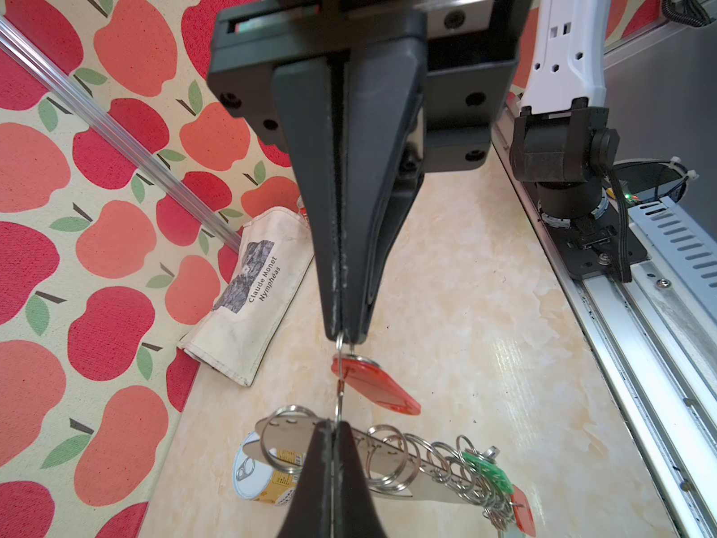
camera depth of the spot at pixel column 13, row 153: 51.0 centimeters
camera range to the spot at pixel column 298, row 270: 65.0 centimeters
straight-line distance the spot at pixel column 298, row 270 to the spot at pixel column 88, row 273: 42.9 centimeters
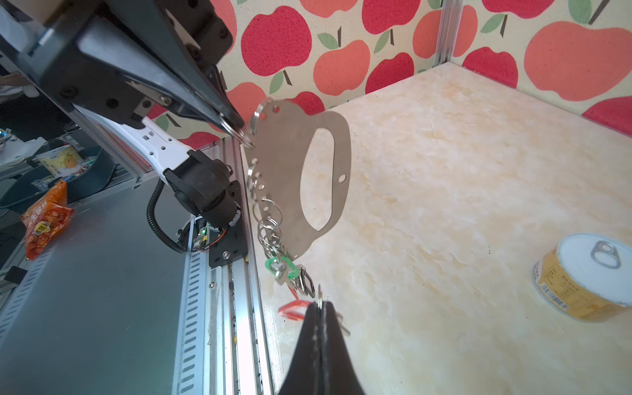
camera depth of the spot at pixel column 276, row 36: 57.0 centimeters
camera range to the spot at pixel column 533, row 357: 24.7 centimeters
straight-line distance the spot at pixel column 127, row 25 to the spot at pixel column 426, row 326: 37.9 centimeters
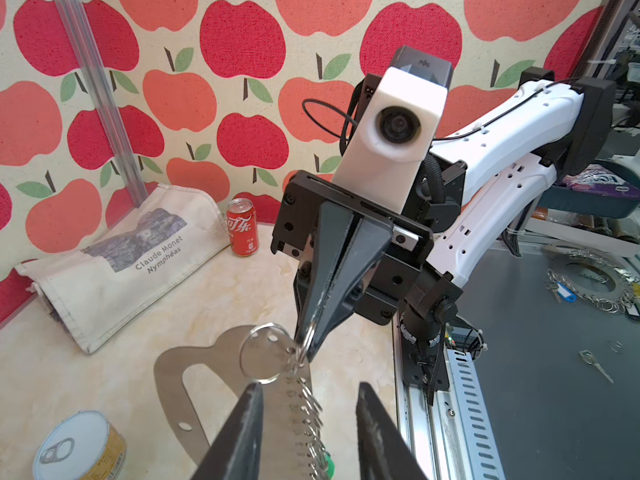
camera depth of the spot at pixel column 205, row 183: 80.7 centimeters
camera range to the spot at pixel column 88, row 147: 69.1 centimeters
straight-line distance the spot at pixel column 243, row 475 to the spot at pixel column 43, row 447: 44.3 centimeters
